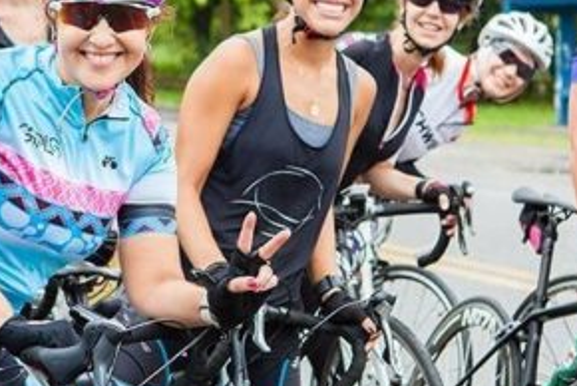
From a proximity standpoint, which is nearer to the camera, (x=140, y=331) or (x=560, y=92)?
(x=140, y=331)

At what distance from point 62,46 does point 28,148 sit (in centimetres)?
26

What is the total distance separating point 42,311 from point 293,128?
86cm

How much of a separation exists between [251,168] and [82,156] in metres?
0.63

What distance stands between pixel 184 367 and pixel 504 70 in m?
2.10

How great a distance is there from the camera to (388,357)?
15.0ft

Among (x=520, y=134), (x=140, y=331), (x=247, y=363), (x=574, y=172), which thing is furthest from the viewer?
(x=520, y=134)

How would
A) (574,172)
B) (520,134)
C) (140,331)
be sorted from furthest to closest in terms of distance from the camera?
(520,134)
(574,172)
(140,331)

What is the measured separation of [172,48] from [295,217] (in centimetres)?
3145

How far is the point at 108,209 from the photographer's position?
129 inches

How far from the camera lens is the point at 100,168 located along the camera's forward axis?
327cm

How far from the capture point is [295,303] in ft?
12.9

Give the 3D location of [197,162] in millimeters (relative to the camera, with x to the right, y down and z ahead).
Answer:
(-246, -84, 3666)

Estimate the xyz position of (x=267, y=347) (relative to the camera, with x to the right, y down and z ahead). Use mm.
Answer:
(-53, 388, 3401)

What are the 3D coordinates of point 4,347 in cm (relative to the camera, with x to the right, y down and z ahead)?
(-59, 32, 279)

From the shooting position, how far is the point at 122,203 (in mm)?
3351

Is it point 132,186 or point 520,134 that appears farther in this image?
point 520,134

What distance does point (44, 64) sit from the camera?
3255mm

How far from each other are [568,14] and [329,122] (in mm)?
23692

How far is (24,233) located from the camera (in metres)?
3.21

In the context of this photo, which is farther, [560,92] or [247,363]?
[560,92]

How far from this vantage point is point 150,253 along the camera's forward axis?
3380 millimetres

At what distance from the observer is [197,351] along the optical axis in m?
3.28
